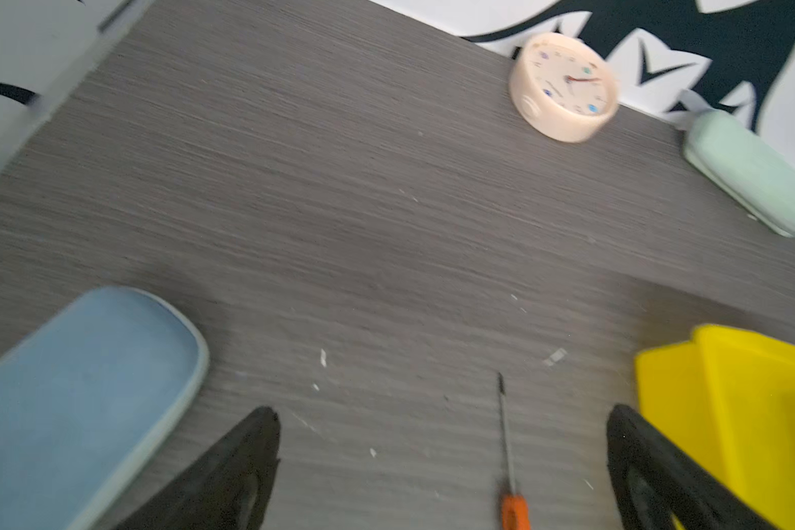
lateral gap from the gripper to the screwdriver at pixel [516, 524]	right 5.6 cm
the screwdriver at pixel [516, 524] observed depth	22.5 cm
the screwdriver at pixel [516, 524] vertical displacement from TCP boresight, wrist camera	down 17.3 cm
